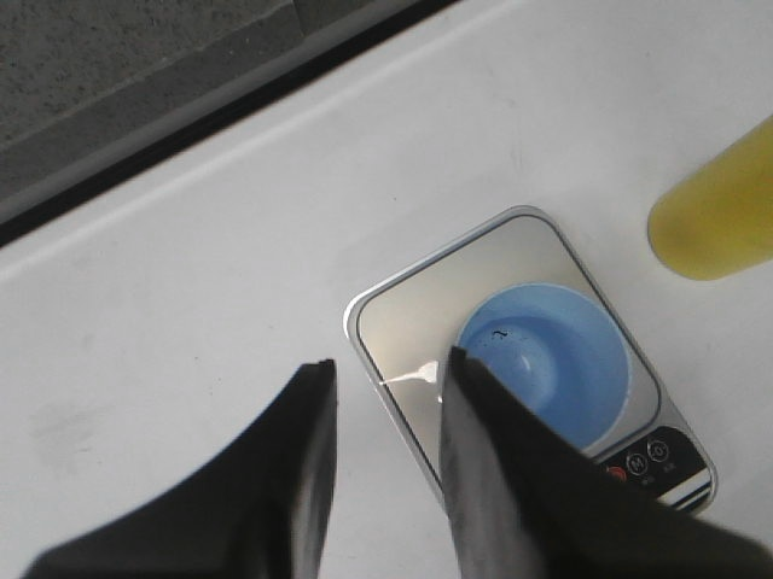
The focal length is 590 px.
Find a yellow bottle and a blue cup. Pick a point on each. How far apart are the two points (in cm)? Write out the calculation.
Yellow bottle: at (713, 223), depth ≈ 31.0 cm
Blue cup: at (551, 344), depth ≈ 31.5 cm
Difference across the image ≈ 10.4 cm
Depth difference = 31.5 - 31.0 = 0.5 cm
Total distance = sqrt(difference across the image^2 + depth difference^2) = sqrt(10.4^2 + 0.5^2) = 10.4 cm
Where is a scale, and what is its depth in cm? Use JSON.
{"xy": [406, 322], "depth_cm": 34.1}
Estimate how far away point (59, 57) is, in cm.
31.7
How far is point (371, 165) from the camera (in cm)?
40.2
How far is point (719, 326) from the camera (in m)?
0.37
